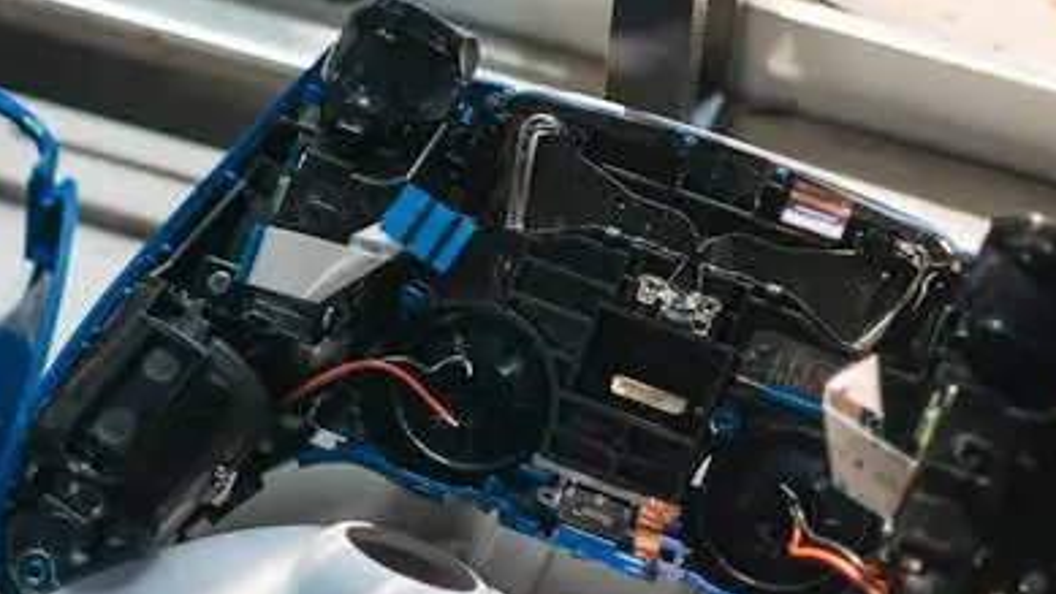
Measure the straight-line distance from the spot at pixel 690,80 to the disassembled game controller at 652,413. A rough figure will do.
=> 3 inches.
Estimate the distance from the camera to the disassembled game controller at 652,413. A rough figure will do.
=> 24 inches.
Between the spot at pixel 563,264 and the spot at pixel 96,370, how far is it? A rough figure will do.
=> 3 inches.
depth of the orange wire at 375,367
A rough figure will do.
=> 25 inches.
